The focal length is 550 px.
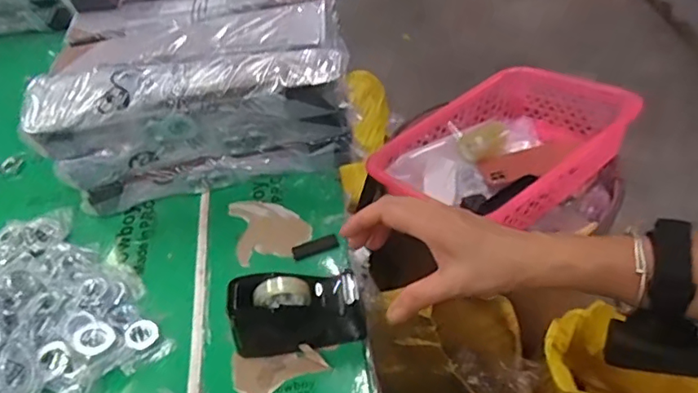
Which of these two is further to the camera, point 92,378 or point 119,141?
point 119,141

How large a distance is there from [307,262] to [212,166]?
0.527 ft

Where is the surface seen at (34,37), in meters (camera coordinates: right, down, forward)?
(-0.509, -0.257, 0.890)

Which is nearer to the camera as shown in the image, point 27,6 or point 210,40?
point 210,40

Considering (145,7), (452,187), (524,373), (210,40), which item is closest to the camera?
(210,40)

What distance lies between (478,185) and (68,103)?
56.9 cm

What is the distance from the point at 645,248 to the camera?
0.387 metres

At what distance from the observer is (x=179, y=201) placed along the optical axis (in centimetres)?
62.4

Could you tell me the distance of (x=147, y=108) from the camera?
0.531 m

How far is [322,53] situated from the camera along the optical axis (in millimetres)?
554

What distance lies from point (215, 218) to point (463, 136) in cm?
45.6

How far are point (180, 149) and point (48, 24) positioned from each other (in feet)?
1.694

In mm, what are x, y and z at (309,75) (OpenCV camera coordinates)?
(-38, -118, 534)

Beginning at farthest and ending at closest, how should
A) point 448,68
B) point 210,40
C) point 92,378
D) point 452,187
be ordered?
point 448,68 > point 452,187 > point 210,40 > point 92,378

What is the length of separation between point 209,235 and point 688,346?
43.8 centimetres

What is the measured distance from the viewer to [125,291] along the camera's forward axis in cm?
54.0

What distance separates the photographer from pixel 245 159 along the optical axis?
610 millimetres

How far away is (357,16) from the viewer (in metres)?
2.016

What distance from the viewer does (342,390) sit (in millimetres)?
466

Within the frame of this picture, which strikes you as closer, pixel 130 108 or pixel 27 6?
pixel 130 108

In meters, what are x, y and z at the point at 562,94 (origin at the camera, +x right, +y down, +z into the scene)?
(0.337, -0.162, 0.868)

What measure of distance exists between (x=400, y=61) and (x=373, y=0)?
0.808 ft

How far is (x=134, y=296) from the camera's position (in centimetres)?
53.6
